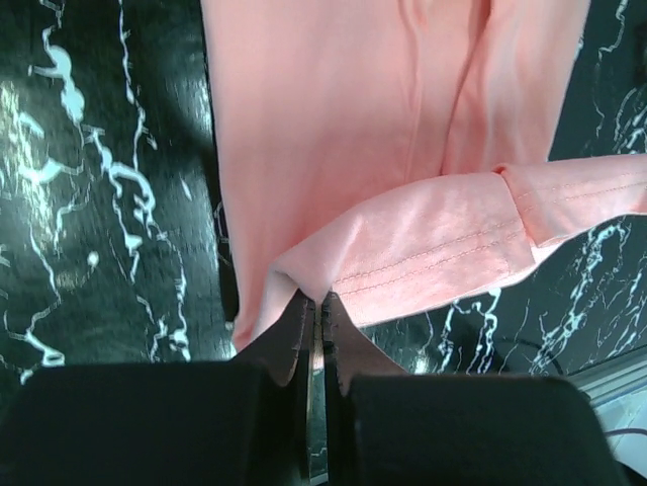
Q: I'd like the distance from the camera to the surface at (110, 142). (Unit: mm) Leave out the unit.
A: 181
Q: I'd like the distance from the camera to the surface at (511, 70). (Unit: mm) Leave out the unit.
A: 242
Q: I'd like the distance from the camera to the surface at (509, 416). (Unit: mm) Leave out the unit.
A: 30
